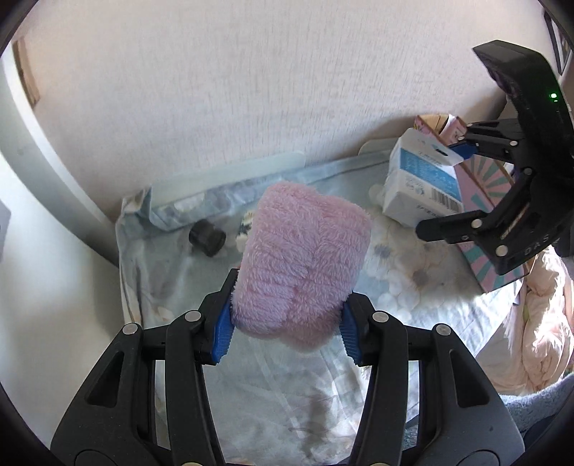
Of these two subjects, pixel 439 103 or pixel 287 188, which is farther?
pixel 439 103

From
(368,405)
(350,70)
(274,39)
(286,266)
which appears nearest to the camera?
(368,405)

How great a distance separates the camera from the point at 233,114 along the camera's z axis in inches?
8.92

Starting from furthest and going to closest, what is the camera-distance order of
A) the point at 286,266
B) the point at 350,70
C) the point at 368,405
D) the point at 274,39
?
the point at 350,70 > the point at 274,39 > the point at 286,266 > the point at 368,405

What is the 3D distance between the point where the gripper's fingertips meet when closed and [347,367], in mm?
174

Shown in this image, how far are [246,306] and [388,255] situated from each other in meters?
0.27

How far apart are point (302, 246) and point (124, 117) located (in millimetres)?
224

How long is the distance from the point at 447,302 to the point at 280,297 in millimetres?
317

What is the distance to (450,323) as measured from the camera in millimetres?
243

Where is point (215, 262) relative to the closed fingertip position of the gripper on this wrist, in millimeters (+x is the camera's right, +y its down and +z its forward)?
(-87, 11, 140)

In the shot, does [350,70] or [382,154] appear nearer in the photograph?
[350,70]

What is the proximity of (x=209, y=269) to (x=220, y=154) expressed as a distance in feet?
0.49

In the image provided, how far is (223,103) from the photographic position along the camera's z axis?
0.692 feet

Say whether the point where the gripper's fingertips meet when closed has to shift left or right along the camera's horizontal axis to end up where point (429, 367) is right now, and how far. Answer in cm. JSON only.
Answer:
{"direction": "right", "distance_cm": 5.1}

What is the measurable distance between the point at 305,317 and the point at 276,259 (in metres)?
0.03

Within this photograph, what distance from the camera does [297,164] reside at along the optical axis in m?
0.32

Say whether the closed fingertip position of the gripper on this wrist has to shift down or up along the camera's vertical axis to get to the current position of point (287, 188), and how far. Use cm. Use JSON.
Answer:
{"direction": "up", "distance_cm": 5.2}

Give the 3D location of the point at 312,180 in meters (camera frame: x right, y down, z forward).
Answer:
(0.041, -0.069, 0.327)

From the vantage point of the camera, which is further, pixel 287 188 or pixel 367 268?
pixel 367 268

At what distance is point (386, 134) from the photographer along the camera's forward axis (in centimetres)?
34.7

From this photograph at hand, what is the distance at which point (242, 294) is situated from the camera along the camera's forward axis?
90 millimetres

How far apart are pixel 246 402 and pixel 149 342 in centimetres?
19.8

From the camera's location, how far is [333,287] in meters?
0.09

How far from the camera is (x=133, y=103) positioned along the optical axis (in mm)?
158

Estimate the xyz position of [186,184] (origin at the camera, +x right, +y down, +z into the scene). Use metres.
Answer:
(-0.136, -0.058, 0.282)

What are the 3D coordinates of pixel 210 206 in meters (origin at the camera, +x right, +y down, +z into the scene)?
(-0.106, -0.030, 0.306)

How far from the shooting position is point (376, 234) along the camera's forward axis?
31.7 cm
